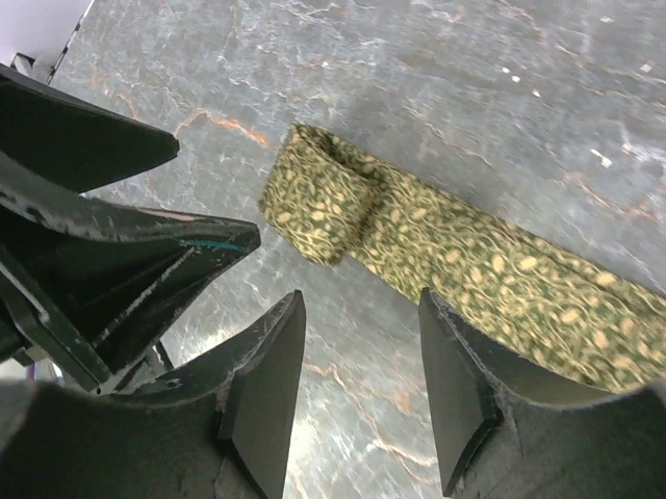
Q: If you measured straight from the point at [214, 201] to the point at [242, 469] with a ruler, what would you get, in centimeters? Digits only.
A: 27.2
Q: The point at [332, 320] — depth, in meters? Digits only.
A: 0.263
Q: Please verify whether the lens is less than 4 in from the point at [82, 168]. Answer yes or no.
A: no
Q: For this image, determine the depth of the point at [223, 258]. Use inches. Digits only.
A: 7.5
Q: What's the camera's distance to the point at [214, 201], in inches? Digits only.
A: 13.0
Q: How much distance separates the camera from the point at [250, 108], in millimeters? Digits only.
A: 318
